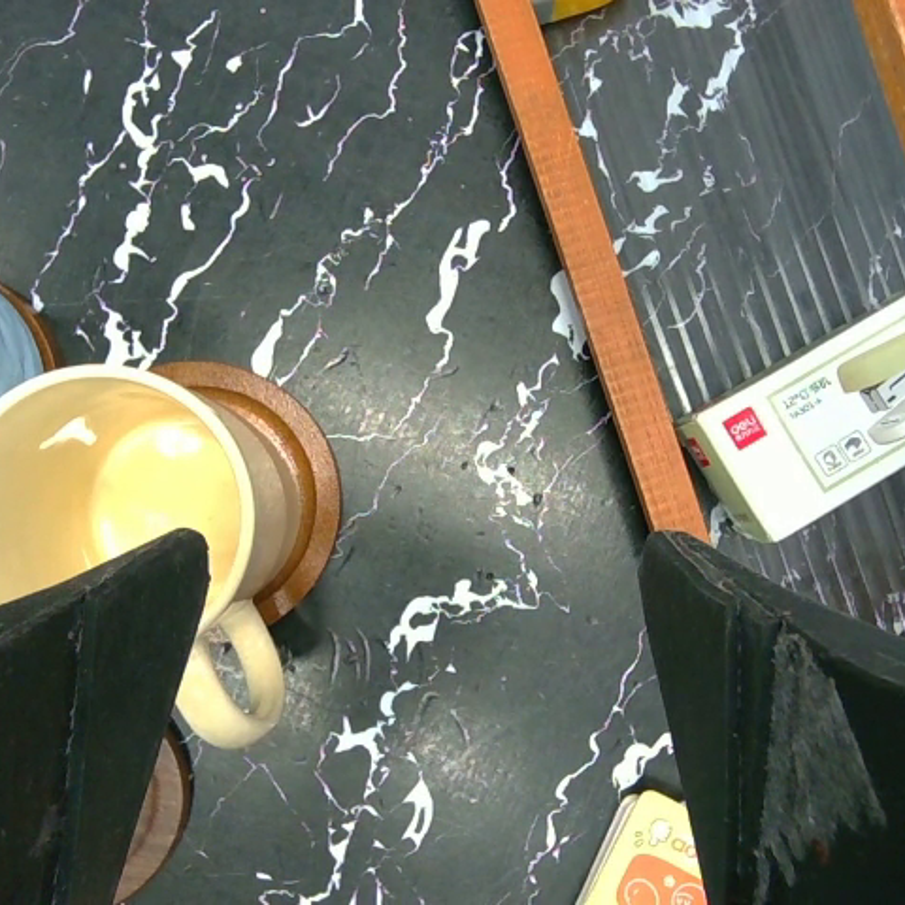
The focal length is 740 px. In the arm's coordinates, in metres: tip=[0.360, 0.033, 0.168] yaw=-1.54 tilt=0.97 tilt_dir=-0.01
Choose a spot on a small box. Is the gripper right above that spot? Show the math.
Small box: at (849, 410)
Going straight down, the gripper lands at: (413, 536)
Gap right in the picture ≈ 0.159 m
Gap up in the picture ≈ 0.045 m
Picture right, in the arm's axes = (cos(yaw), sin(yaw)) = (cos(-1.54), sin(-1.54)) = (0.031, -1.000)
Picture up, in the arm's axes = (-sin(yaw), cos(yaw)) = (1.000, 0.031)
Move = gap right · picture right + gap up · picture up = 0.159 · (0.031, -1.000) + 0.045 · (1.000, 0.031) = (0.050, -0.158) m
Goal = tip + move = (0.360, 0.033) + (0.050, -0.158) = (0.410, -0.125) m
Length of the move = √(0.050² + (-0.158)²) = 0.166 m
Lined up (within 0.02 m)? 0.166 ≥ 0.02, so no
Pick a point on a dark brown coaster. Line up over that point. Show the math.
Dark brown coaster: at (259, 400)
Going straight down, the gripper lands at: (413, 536)
Gap right in the picture ≈ -0.060 m
Gap up in the picture ≈ 0.053 m
Picture right, in the arm's axes = (cos(yaw), sin(yaw)) = (cos(-1.54), sin(-1.54)) = (0.031, -1.000)
Picture up, in the arm's axes = (-sin(yaw), cos(yaw)) = (1.000, 0.031)
Move = gap right · picture right + gap up · picture up = -0.060 · (0.031, -1.000) + 0.053 · (1.000, 0.031) = (0.051, 0.062) m
Goal = tip + move = (0.360, 0.033) + (0.051, 0.062) = (0.411, 0.095) m
Length of the move = √(0.051² + 0.062²) = 0.080 m
Lined up to begin with (within 0.02 m)? 0.080 ≥ 0.02, so no
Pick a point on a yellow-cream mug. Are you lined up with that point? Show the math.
Yellow-cream mug: at (95, 460)
Going straight down, the gripper lands at: (413, 536)
Gap right in the picture ≈ -0.102 m
Gap up in the picture ≈ 0.024 m
Picture right, in the arm's axes = (cos(yaw), sin(yaw)) = (cos(-1.54), sin(-1.54)) = (0.031, -1.000)
Picture up, in the arm's axes = (-sin(yaw), cos(yaw)) = (1.000, 0.031)
Move = gap right · picture right + gap up · picture up = -0.102 · (0.031, -1.000) + 0.024 · (1.000, 0.031) = (0.021, 0.103) m
Goal = tip + move = (0.360, 0.033) + (0.021, 0.103) = (0.381, 0.136) m
Length of the move = √(0.021² + 0.103²) = 0.105 m
Lined up (within 0.02 m)? 0.105 ≥ 0.02, so no
